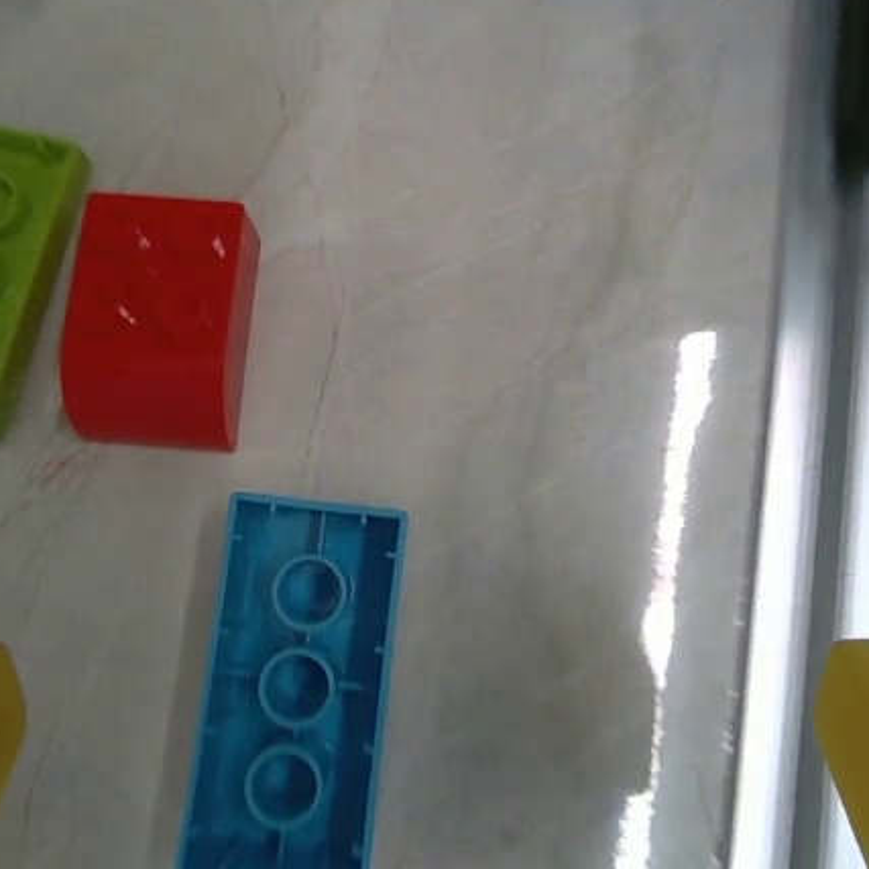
To place a cup beside the red brick seen at (159, 322) on the side away from the upside-down blue brick seen at (294, 686), should it go left or right of the red brick seen at (159, 322) in the image?
left
If the image were spun a whole turn in its own plane, would the upside-down blue brick seen at (294, 686) lie to the right or left of the red brick seen at (159, 322)?
right
